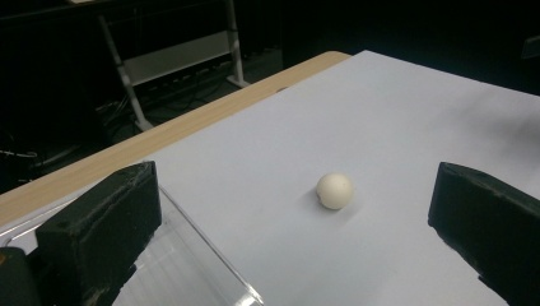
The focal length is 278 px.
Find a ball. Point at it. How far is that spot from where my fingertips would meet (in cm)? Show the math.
Where the fingertips would meet: at (293, 171), depth: about 11.4 cm
Ball: at (334, 190), depth: about 29.2 cm
Ahead = object depth - fingertip depth = 29.2 - 11.4 = 17.8 cm
Right of the fingertips: about 5.8 cm
Down from the fingertips: about 3.2 cm
Distance = sqrt(ahead^2 + right^2 + down^2) = sqrt(17.8^2 + 5.8^2 + 3.2^2) = 19.0 cm
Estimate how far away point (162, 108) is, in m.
1.846
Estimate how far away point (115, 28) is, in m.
1.439
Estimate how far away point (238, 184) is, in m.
0.355
